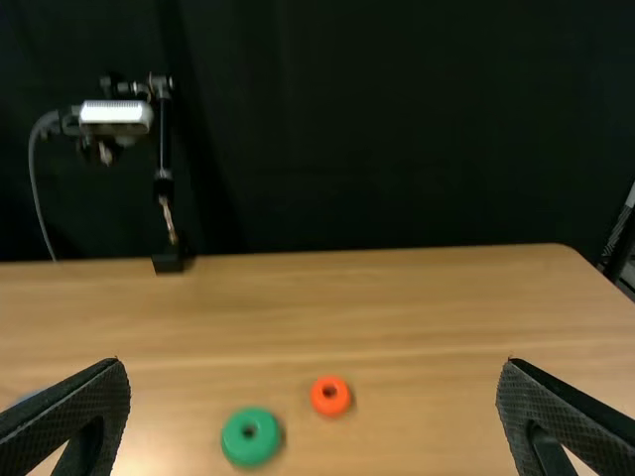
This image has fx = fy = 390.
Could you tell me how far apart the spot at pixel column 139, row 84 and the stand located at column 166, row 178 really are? The distance of the spot at pixel column 139, row 84 from the stand located at column 166, row 178 is about 18 centimeters.
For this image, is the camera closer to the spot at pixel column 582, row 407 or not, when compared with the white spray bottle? I'd need a view that shows the white spray bottle, and this one doesn't.
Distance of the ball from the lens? I can't spot any ball.
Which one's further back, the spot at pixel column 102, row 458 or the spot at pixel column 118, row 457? Comparing the spot at pixel column 102, row 458 with the spot at pixel column 118, row 457, the object at greater depth is the spot at pixel column 118, row 457.
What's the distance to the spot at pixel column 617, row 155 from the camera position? From the viewpoint of this photo, the spot at pixel column 617, row 155 is 71 centimeters away.
